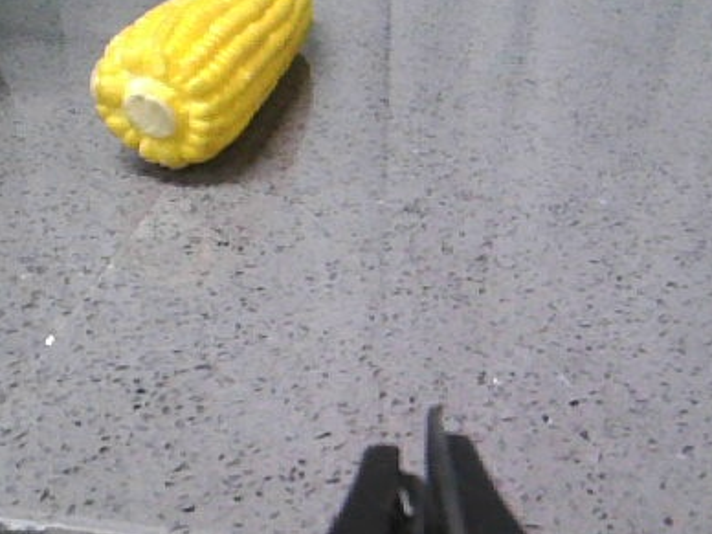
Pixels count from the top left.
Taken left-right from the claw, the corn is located 7.5 cm to the left.
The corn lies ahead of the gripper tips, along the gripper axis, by 19.5 cm.
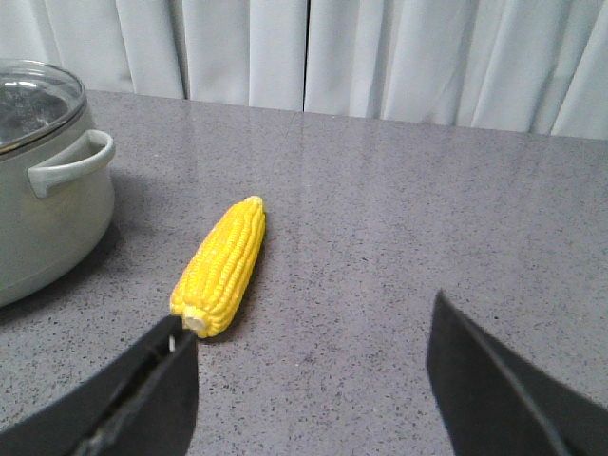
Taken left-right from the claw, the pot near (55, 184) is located 18.3 cm to the left.
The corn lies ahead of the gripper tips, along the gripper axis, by 21.0 cm.
